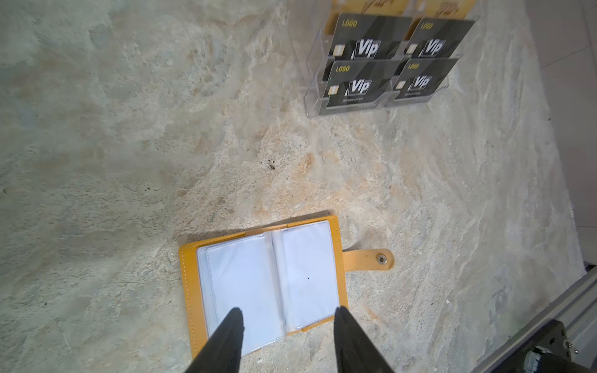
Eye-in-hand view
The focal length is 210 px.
Question: Camera's view: is rightward or leftward the way to push the strap near column 376, row 259 so it ends up touching the mustard-yellow booklet wallet near column 272, row 271?
Answer: leftward

Question: The arm nudges the strap near column 376, row 259 directly toward the mustard-yellow booklet wallet near column 272, row 271. In which image direction does the strap near column 376, row 259 move, right or left?
Answer: left

